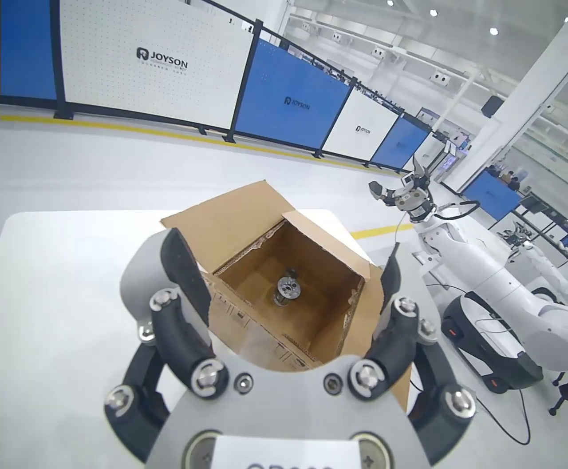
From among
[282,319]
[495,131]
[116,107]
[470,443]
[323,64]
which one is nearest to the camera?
[282,319]

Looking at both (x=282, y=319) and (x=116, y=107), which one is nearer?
(x=282, y=319)

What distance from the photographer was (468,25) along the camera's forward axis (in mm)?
3686

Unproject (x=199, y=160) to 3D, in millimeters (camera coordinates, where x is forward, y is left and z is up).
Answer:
(2043, 868, 726)

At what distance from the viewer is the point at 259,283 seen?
0.545m

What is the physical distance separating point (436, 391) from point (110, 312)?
1.627 feet

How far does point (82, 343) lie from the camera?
1.070 ft

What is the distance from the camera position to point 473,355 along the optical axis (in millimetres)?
1396

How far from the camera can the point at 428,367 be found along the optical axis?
7.4 cm

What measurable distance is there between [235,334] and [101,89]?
249.0cm

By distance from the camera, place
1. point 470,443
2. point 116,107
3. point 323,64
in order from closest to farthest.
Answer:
point 470,443 < point 116,107 < point 323,64

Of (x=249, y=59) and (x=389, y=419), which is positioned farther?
(x=249, y=59)

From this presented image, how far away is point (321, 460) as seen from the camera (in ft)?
0.147

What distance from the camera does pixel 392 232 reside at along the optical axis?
263.0 cm

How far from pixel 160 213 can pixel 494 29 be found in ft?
21.597

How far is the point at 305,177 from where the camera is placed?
108.67 inches

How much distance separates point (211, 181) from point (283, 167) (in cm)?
110.8

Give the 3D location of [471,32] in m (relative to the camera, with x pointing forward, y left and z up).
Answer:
(3.727, -3.743, 4.126)

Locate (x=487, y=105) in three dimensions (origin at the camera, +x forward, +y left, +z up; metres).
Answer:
(4.404, -4.538, 2.929)

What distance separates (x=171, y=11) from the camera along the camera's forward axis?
5.142ft

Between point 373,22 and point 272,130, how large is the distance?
4.276 meters

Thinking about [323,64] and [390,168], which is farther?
[390,168]

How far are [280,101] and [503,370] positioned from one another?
3.241 meters
